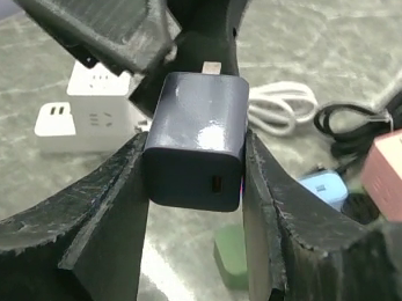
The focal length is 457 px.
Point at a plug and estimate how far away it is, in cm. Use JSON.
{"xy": [196, 138], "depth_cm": 12.6}
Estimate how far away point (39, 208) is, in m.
0.09
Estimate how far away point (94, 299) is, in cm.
8.0
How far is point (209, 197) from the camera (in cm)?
13.4
